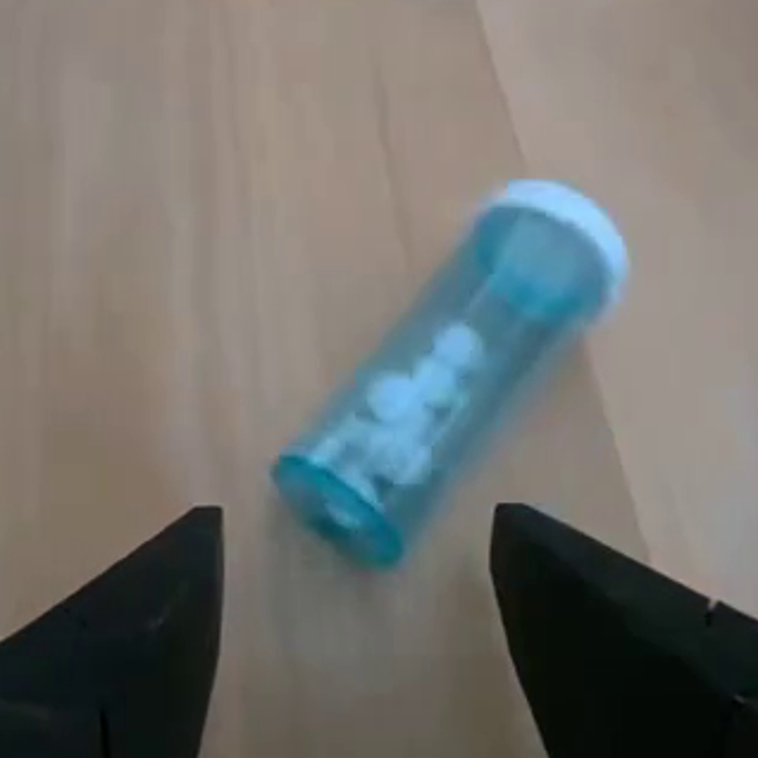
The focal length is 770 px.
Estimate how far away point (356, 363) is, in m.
0.133
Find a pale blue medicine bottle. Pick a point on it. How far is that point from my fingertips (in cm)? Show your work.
Where the fingertips would meet: pixel (356, 531), depth ≈ 10.9 cm
Pale blue medicine bottle: pixel (444, 411), depth ≈ 11.4 cm
Ahead = object depth - fingertip depth = 11.4 - 10.9 = 0.5 cm
Right of the fingertips ≈ 1.4 cm
Down from the fingertips ≈ -1.7 cm
Straight-line distance = √(ahead² + right² + down²) = √(0.5² + 1.4² + (-1.7)²) = 2.3 cm
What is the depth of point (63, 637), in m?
0.066
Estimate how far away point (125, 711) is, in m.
0.062
